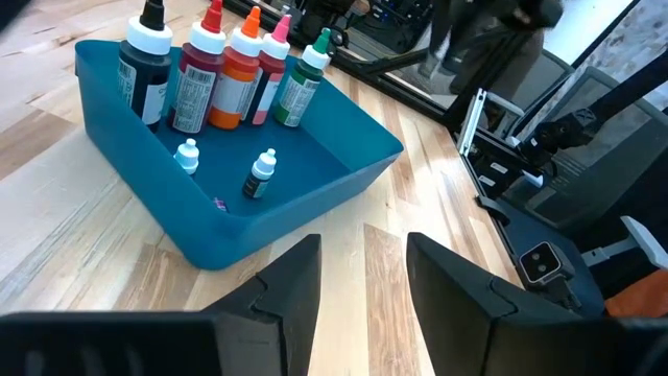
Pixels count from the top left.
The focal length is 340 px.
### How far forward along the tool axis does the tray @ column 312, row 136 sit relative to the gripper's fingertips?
0.343 m

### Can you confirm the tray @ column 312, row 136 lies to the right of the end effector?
No

